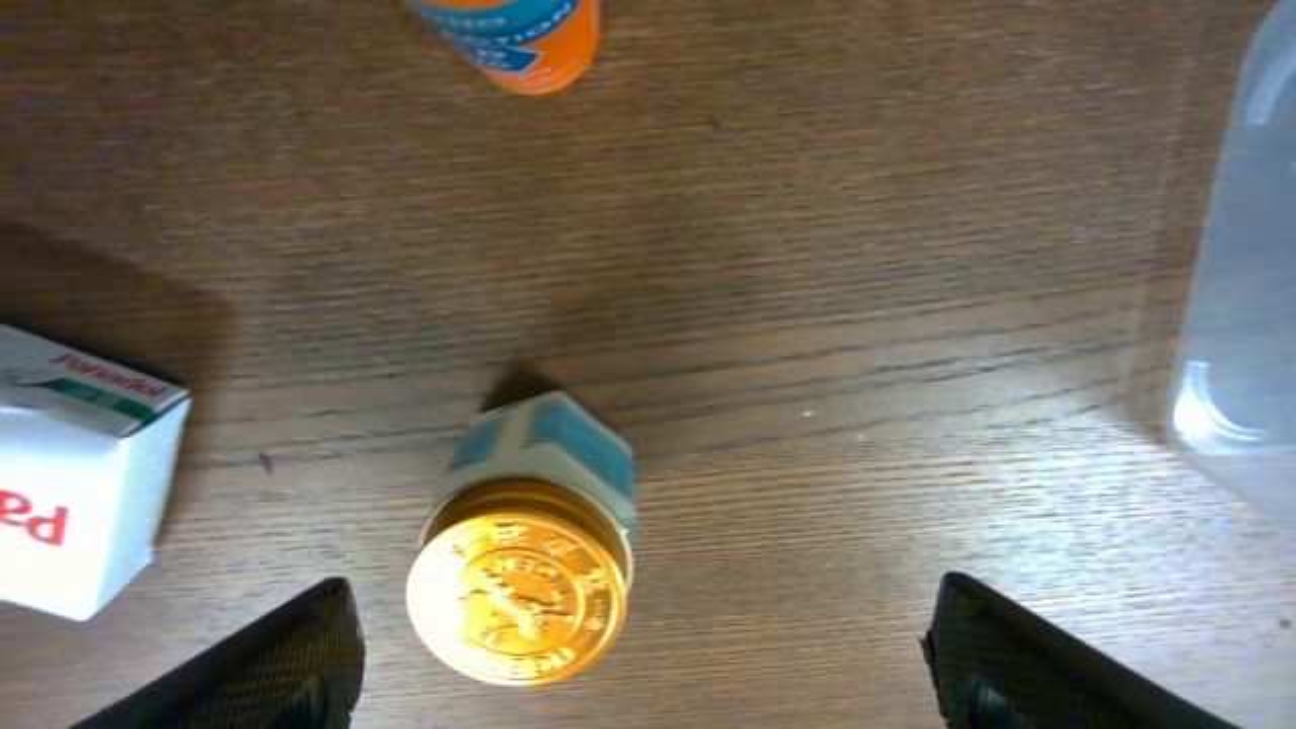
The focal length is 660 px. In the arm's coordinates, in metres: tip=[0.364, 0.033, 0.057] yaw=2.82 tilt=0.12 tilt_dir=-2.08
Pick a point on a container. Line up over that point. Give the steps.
Container: pixel (523, 563)
Where the gripper would land: (641, 409)
Offset right in the picture: about -0.020 m
Offset up in the picture: about -0.007 m
Picture right, in the arm's axes = (cos(yaw), sin(yaw)) = (cos(2.82), sin(2.82)) = (-0.949, 0.316)
Picture up, in the arm's axes = (-sin(yaw), cos(yaw)) = (-0.316, -0.949)
Move = offset right * picture right + offset up * picture up = -0.020 * (-0.949, 0.316) + (-0.007) * (-0.316, -0.949) = (0.021, 0.000) m
Target = tip + move = (0.364, 0.033) + (0.021, 0.000) = (0.385, 0.033) m
Distance to move = sqrt(0.021^2 + 0.000^2) = 0.021 m
Lined up to begin with (within 0.02 m)? 0.021 >= 0.02, so no
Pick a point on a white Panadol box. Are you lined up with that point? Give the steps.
White Panadol box: pixel (92, 416)
Where the gripper would land: (641, 409)
Offset right in the picture: about -0.111 m
Offset up in the picture: about 0.008 m
Picture right, in the arm's axes = (cos(yaw), sin(yaw)) = (cos(2.82), sin(2.82)) = (-0.949, 0.316)
Picture up, in the arm's axes = (-sin(yaw), cos(yaw)) = (-0.316, -0.949)
Move = offset right * picture right + offset up * picture up = -0.111 * (-0.949, 0.316) + 0.008 * (-0.316, -0.949) = (0.103, -0.043) m
Target = tip + move = (0.364, 0.033) + (0.103, -0.043) = (0.467, -0.010) m
Distance to move = sqrt(0.103^2 + (-0.043)^2) = 0.112 m
Lined up (within 0.02 m)? 0.112 >= 0.02, so no
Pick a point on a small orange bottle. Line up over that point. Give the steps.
Small orange bottle: pixel (529, 39)
Where the gripper would land: (641, 409)
Offset right in the picture: about -0.017 m
Offset up in the picture: about 0.076 m
Picture right, in the arm's axes = (cos(yaw), sin(yaw)) = (cos(2.82), sin(2.82)) = (-0.949, 0.316)
Picture up, in the arm's axes = (-sin(yaw), cos(yaw)) = (-0.316, -0.949)
Move = offset right * picture right + offset up * picture up = -0.017 * (-0.949, 0.316) + 0.076 * (-0.316, -0.949) = (-0.008, -0.077) m
Target = tip + move = (0.364, 0.033) + (-0.008, -0.077) = (0.356, -0.044) m
Distance to move = sqrt((-0.008)^2 + (-0.077)^2) = 0.077 m
Lined up to begin with (within 0.02 m)? 0.077 >= 0.02, so no
